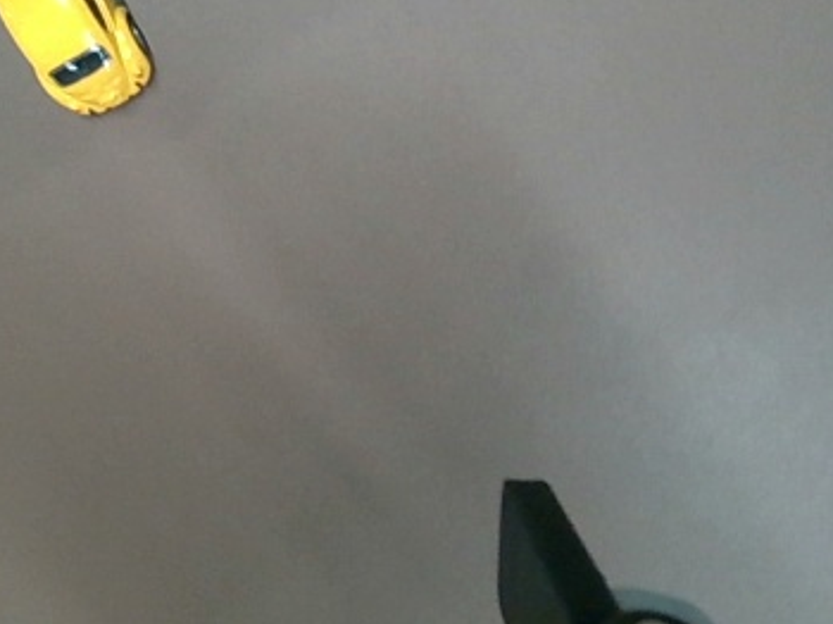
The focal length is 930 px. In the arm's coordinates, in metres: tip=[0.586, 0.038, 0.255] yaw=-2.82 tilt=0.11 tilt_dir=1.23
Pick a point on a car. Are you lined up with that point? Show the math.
Car: pixel (53, 15)
Where the gripper would land: (303, 221)
Offset right in the picture ≈ -0.099 m
Offset up in the picture ≈ 0.093 m
Picture right, in the arm's axes = (cos(yaw), sin(yaw)) = (cos(-2.82), sin(-2.82)) = (-0.949, -0.316)
Picture up, in the arm's axes = (-sin(yaw), cos(yaw)) = (0.316, -0.949)
Move = offset right × picture right + offset up × picture up = -0.099 × (-0.949, -0.316) + 0.093 × (0.316, -0.949) = (0.123, -0.057) m
Goal = tip + move = (0.586, 0.038) + (0.123, -0.057) = (0.709, -0.019) m
Distance to move = √(0.123² + (-0.057)²) = 0.136 m
Lined up (within 0.02 m)? 0.136 ≥ 0.02, so no
